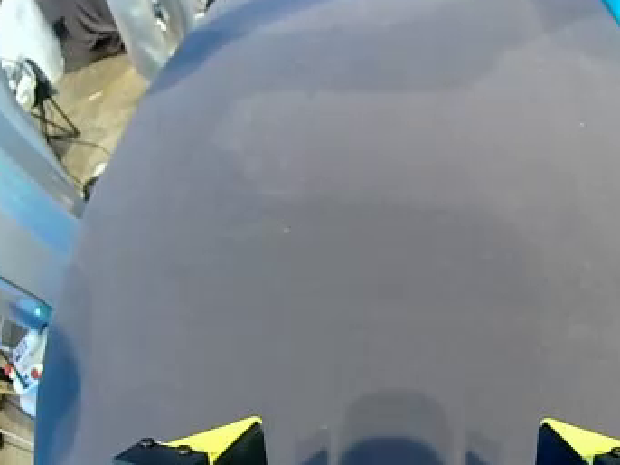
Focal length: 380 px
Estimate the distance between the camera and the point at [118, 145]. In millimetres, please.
403 millimetres
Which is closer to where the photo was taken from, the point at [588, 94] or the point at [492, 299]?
the point at [492, 299]
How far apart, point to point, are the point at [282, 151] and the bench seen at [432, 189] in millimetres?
134 millimetres
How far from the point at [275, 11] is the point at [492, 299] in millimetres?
478 millimetres
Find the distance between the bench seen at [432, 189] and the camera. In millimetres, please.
281 millimetres
